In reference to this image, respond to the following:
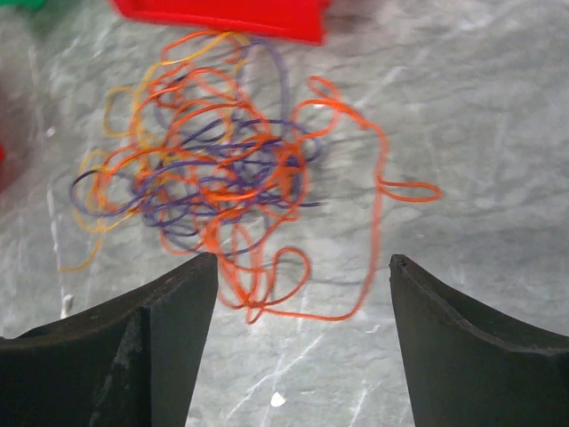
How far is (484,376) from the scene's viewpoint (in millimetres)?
61

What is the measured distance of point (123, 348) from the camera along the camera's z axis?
0.264 ft

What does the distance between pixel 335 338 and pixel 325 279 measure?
3.5cm

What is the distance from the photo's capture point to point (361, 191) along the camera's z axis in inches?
8.22

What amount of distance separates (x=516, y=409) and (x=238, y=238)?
19.7 cm

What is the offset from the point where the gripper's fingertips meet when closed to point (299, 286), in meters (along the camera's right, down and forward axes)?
(0.002, 0.024, 0.078)

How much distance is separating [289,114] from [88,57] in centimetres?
15.2

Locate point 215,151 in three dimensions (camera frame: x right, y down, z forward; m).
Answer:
(-0.042, -0.038, 0.240)

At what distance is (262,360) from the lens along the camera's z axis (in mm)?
245

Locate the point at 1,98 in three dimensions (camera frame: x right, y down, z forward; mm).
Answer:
(-211, -86, 305)

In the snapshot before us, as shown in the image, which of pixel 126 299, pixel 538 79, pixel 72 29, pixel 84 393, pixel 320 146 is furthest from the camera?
pixel 72 29

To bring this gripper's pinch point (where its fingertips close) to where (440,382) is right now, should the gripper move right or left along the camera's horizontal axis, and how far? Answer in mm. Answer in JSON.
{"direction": "right", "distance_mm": 28}

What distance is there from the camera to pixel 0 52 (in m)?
0.299

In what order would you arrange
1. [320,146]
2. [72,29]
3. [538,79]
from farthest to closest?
1. [72,29]
2. [320,146]
3. [538,79]

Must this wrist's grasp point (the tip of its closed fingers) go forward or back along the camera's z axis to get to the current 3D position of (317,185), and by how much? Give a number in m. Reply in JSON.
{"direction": "forward", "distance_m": 0.068}

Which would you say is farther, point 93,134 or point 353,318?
point 93,134

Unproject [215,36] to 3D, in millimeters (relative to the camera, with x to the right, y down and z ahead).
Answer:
(-40, -105, 231)

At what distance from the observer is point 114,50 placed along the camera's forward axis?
0.260 meters

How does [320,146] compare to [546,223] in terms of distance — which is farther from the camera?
[320,146]

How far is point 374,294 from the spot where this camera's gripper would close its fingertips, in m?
0.081

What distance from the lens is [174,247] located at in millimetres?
260

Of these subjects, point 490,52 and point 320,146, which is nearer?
point 490,52

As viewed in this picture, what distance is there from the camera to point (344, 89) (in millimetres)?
206

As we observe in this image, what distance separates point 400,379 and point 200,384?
13.5 centimetres

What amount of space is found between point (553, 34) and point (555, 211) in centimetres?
8.2

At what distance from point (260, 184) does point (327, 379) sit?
0.122 meters

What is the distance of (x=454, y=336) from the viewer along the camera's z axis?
75mm
